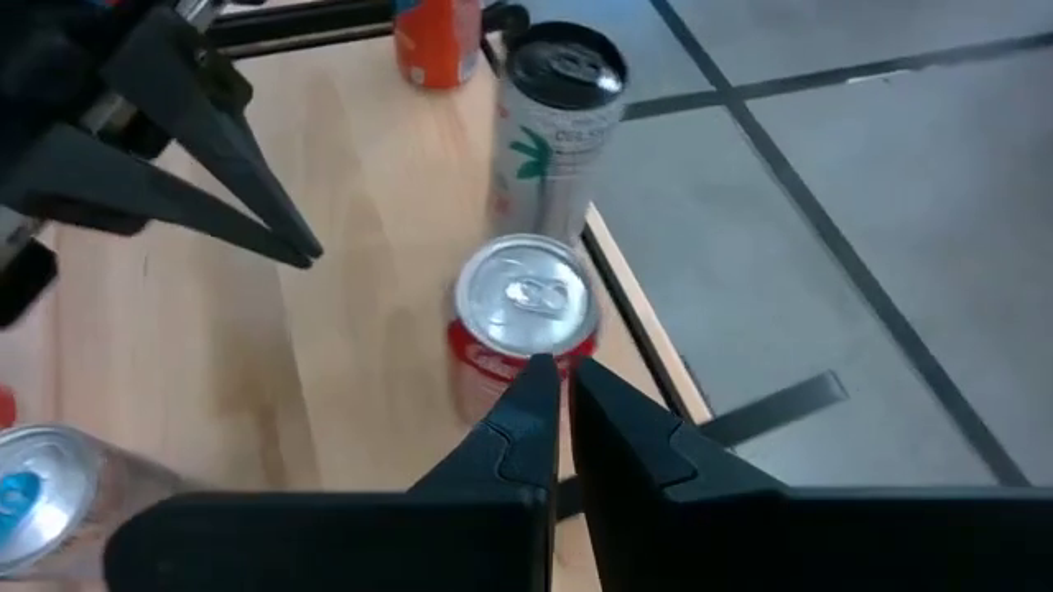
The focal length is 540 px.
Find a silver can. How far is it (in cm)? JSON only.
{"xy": [561, 92], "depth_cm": 21.7}
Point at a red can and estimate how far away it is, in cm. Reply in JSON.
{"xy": [524, 303], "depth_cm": 20.1}
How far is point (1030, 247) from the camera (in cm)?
155.3
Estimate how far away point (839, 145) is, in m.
1.70
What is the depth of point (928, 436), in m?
1.25
